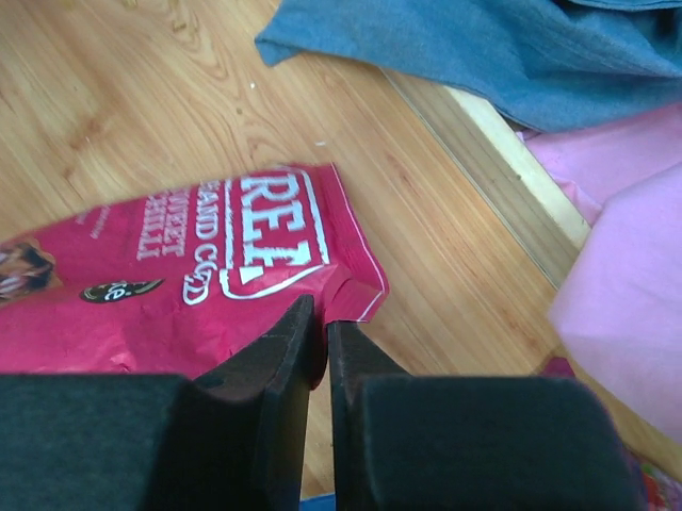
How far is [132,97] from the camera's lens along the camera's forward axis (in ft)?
0.947

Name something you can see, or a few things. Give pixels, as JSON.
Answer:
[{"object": "magenta Real bag", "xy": [161, 289]}]

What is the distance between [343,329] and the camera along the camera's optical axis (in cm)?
10.9

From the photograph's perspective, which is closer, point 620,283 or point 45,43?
point 620,283

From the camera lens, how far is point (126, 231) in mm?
241

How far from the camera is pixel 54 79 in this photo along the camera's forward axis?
0.943 ft

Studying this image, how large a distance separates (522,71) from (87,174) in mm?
299

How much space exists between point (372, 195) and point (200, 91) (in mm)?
142

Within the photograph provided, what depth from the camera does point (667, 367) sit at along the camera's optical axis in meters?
0.163

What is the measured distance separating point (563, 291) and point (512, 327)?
0.236 ft

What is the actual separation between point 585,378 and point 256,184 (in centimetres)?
24.1

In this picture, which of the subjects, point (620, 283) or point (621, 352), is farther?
point (620, 283)

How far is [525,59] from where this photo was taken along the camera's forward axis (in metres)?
0.267

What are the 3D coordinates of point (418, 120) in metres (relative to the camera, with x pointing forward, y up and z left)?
(0.296, 0.095, -0.057)

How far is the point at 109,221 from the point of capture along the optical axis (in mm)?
251

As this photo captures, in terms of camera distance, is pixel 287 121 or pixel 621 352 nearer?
pixel 621 352

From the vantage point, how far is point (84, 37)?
0.958 ft

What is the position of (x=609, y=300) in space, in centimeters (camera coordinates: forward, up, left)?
(20.4, -2.4, -13.4)
